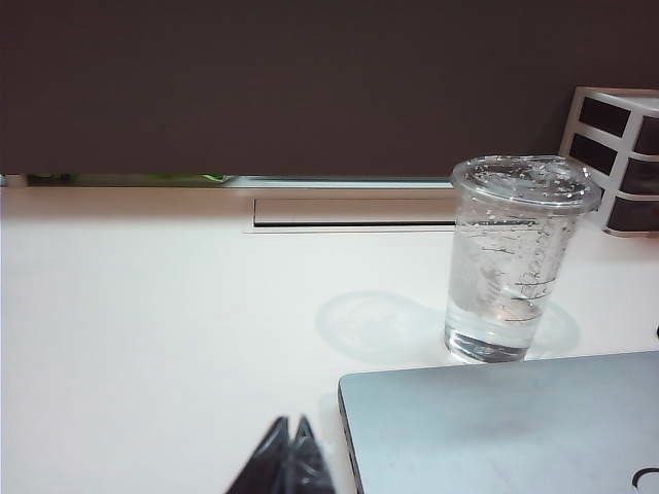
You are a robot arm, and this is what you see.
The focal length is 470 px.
The Euclidean distance from the gripper fingertips to the laptop is 25.3cm.
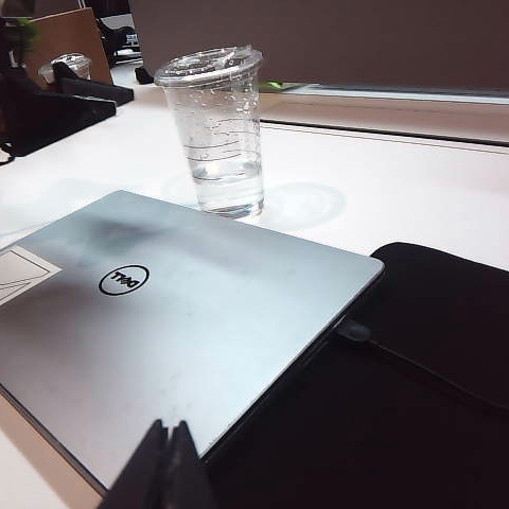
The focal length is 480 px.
The Euclidean distance from the gripper fingertips to the laptop is 24.7cm.
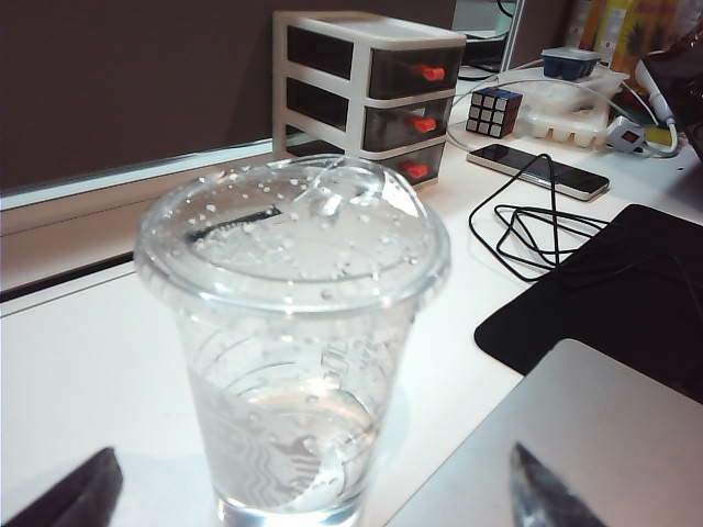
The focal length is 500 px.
The Euclidean distance from the gripper fingertips to the laptop at 616,434 is 22.1cm.
